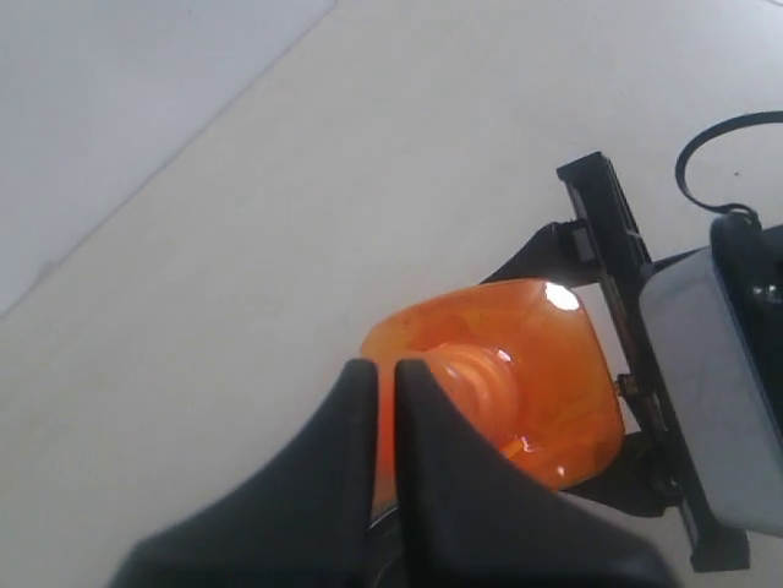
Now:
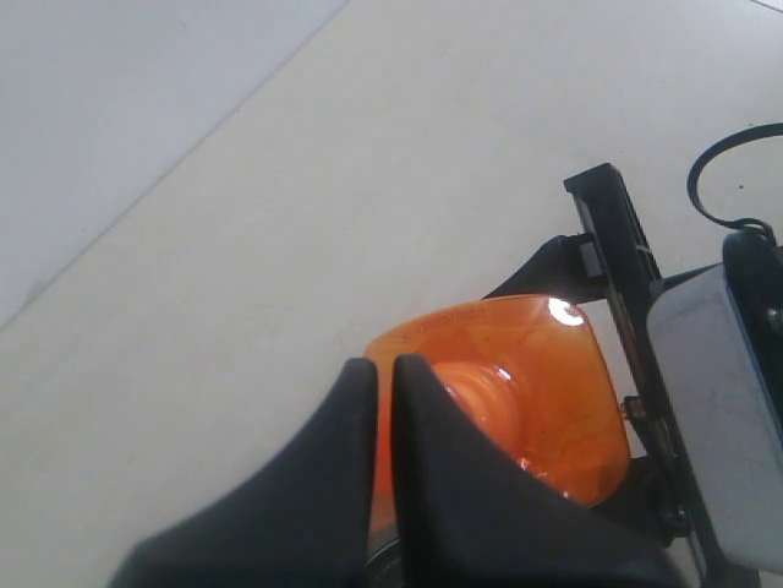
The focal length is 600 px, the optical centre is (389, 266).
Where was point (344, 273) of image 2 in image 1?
[345, 256]
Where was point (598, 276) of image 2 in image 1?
[591, 260]
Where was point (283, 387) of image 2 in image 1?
[287, 366]
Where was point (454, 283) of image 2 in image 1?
[452, 266]
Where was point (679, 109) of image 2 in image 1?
[672, 98]
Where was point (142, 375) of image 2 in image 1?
[150, 354]
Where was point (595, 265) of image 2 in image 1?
[587, 250]
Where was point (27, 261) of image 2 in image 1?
[36, 243]
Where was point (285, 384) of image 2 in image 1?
[289, 362]
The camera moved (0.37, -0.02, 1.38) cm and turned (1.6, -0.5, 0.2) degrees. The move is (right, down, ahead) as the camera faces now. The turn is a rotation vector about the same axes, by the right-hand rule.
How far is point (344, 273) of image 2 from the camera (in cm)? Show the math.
Same point in image 1: (345, 256)
Lens distortion: small
With the camera's turn undone = (345, 256) rotated by (-1.6, 0.5, -0.2) degrees = (350, 273)
Parallax in x = 350 − 344 = 6 px, too small to triangulate
Depth ≈ 44.2 cm
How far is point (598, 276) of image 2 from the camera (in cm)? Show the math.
Same point in image 1: (591, 260)
Lens distortion: small
With the camera's turn undone = (591, 260) rotated by (-1.6, 0.5, -0.2) degrees = (597, 276)
Parallax in x = 597 − 598 = -1 px, too small to triangulate
Depth ≈ 21.0 cm
